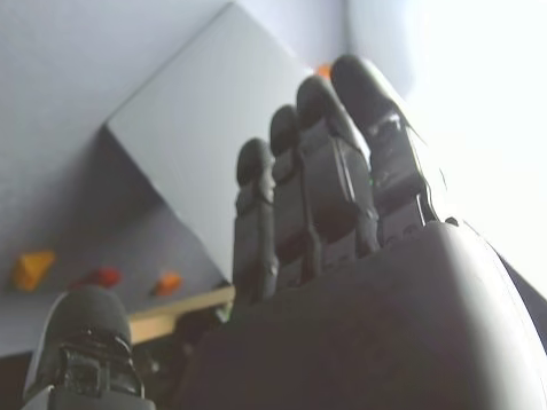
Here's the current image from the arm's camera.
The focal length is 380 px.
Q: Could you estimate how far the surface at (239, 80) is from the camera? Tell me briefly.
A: Somewhere near 11.1 inches.
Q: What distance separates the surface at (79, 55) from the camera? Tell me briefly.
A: The surface at (79, 55) sits about 9.7 inches away.
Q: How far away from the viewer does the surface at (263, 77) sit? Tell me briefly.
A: Maybe 11.0 inches.
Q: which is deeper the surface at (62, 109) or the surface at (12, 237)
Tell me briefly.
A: The surface at (12, 237) is deeper.
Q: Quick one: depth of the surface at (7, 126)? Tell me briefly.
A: Around 9.8 inches.
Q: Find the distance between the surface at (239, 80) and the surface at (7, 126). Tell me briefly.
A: Looks like 6.3 inches.
